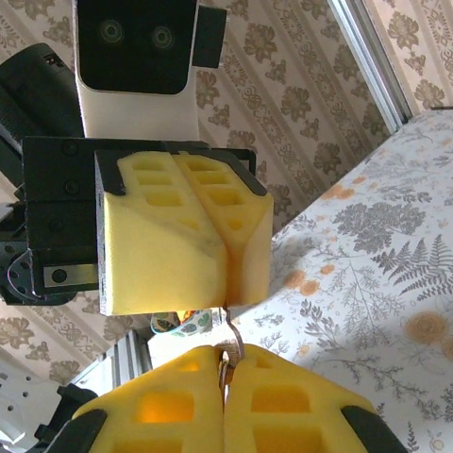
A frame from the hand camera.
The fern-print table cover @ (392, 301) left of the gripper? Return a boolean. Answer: False
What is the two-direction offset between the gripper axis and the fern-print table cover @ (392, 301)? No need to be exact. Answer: Right 206 mm and down 191 mm.
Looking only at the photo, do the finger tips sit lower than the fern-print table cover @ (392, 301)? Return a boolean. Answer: True.
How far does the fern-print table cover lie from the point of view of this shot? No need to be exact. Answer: Around 431 mm.
